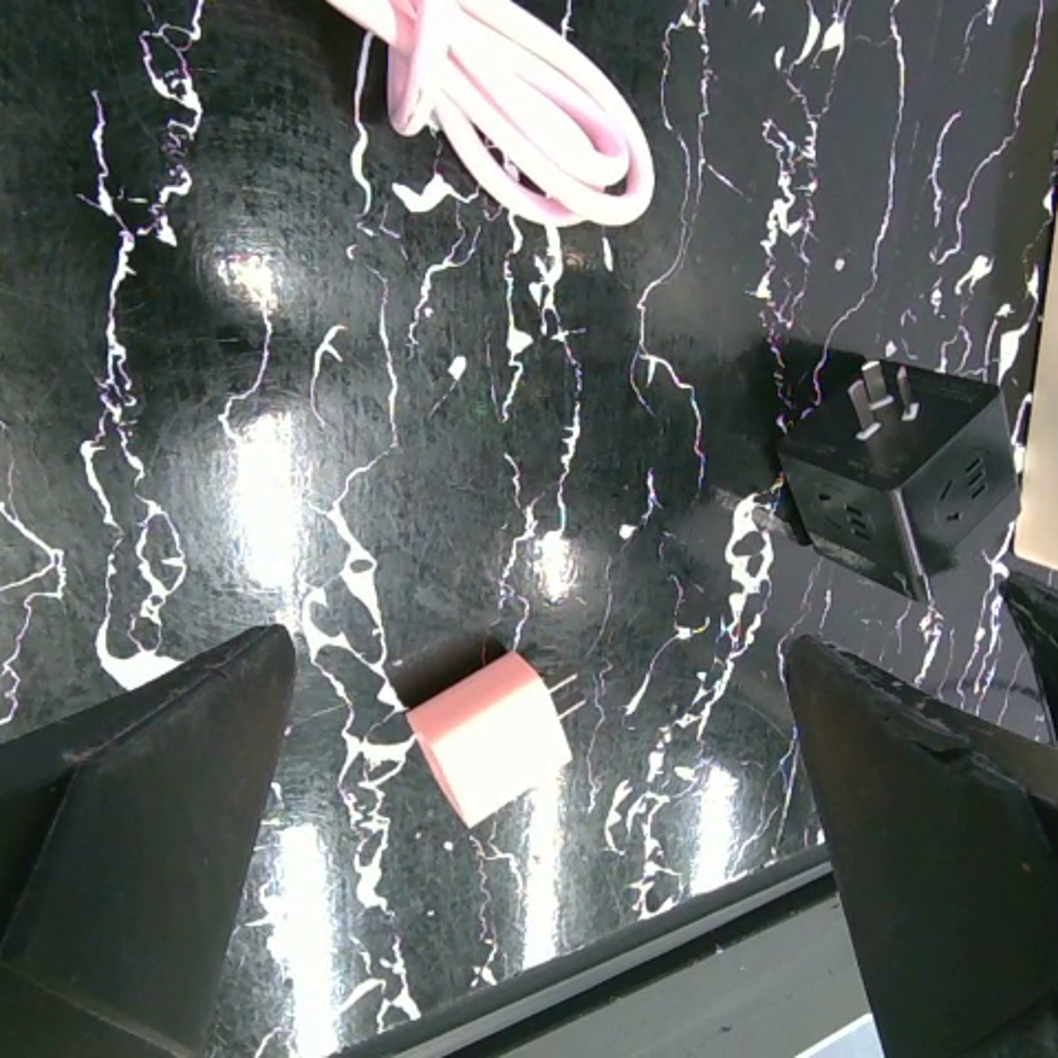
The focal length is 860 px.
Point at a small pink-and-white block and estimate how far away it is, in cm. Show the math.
Pixel: (492, 739)
Opposite edges: (432, 773), (552, 703)
Apparent size = √((552 − 432)² + (773 − 703)²) = 139 px
True size ≈ 4.4 cm
Distance = focal length × true size ÷ apparent size = 860 × 4.4 ÷ 139 = 27.2 cm
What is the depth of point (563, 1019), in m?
0.390
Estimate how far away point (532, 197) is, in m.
0.242
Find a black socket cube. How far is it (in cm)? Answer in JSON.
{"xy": [898, 468], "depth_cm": 28.7}
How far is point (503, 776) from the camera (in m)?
0.281
